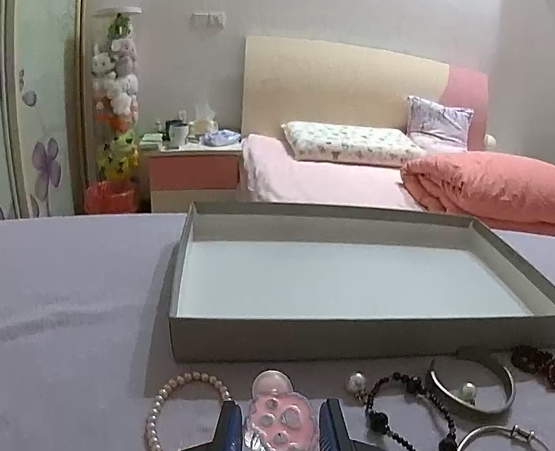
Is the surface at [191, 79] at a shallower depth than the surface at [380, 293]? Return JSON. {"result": false}
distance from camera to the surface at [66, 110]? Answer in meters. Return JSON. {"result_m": 1.86}
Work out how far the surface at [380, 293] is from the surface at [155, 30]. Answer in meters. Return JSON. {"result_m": 2.12}
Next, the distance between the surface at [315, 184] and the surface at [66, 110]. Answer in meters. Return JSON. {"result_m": 1.28}
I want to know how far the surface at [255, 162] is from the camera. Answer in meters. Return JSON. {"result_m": 1.83}
